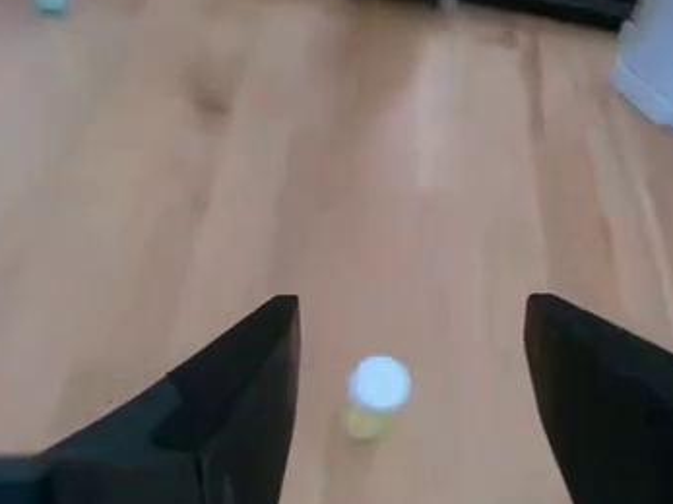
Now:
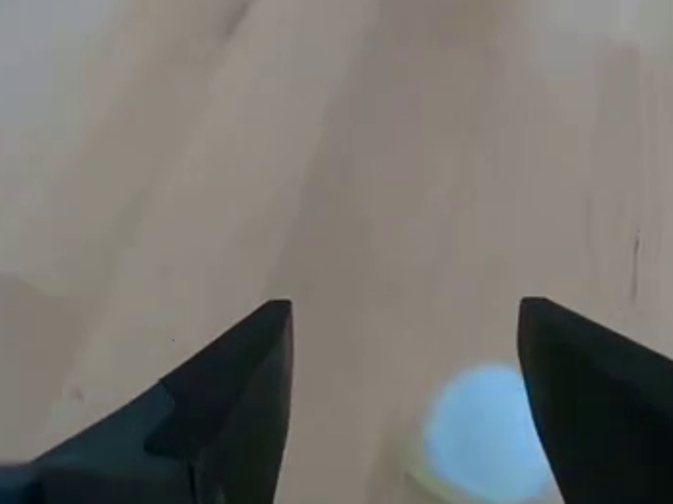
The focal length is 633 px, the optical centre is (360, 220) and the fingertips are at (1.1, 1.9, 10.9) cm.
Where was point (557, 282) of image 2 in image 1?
[410, 320]
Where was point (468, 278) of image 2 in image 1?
[364, 323]
